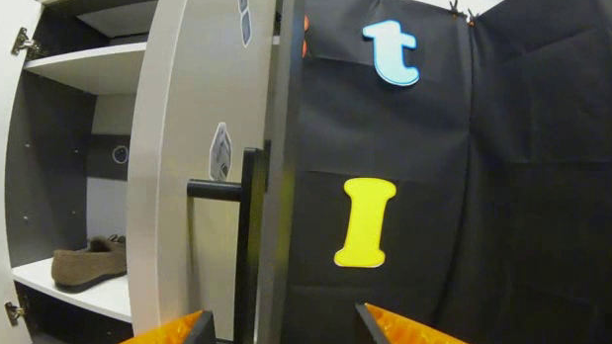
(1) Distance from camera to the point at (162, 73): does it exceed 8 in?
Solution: No.
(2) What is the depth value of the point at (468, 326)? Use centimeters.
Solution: Around 79.3 cm.
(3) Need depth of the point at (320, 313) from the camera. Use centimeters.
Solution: Around 96.2 cm.
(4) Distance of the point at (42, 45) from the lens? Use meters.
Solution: Around 0.424 m.
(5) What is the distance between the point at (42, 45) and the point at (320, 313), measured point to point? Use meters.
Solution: Around 1.156 m.
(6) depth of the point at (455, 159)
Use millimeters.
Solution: Around 956 mm.
